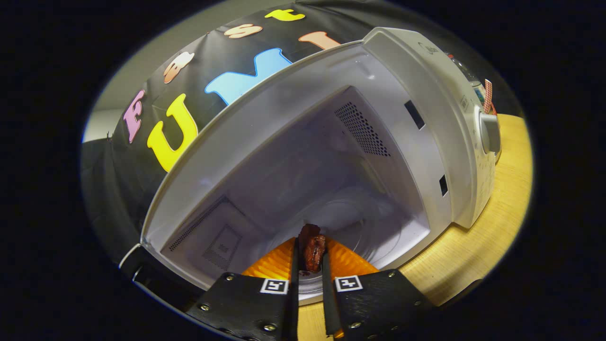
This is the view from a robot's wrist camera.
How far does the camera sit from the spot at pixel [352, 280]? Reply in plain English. The depth is 6.4 cm.
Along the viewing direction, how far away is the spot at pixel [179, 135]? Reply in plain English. That's 42.4 cm.
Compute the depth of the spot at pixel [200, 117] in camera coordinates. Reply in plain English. Estimated at 42.4 cm.
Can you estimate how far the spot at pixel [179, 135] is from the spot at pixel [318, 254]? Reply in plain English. It comes to 64.6 cm.
